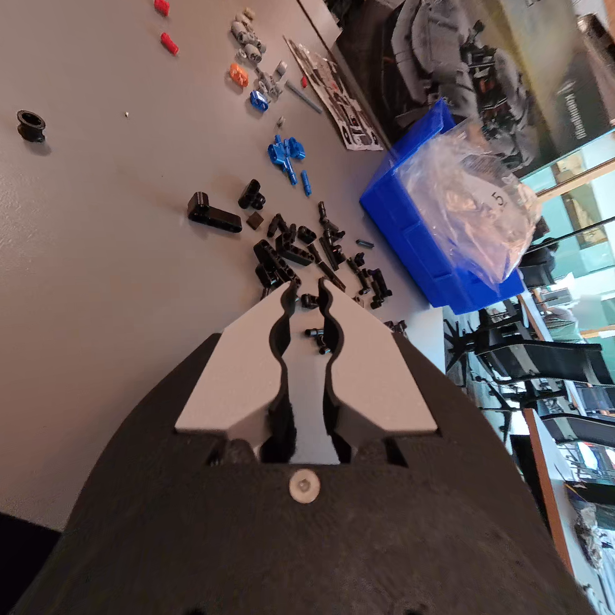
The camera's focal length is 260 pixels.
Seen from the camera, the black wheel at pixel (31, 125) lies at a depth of 4 in.
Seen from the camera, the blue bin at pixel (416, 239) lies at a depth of 12 in.
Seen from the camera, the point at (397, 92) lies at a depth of 18 in.
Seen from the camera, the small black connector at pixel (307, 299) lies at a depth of 7 in.
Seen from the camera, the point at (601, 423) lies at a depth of 80 in.
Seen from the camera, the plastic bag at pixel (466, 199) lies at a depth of 13 in.
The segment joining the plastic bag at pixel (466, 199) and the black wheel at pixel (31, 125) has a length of 15 in.
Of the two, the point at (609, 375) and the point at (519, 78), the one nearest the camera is the point at (519, 78).
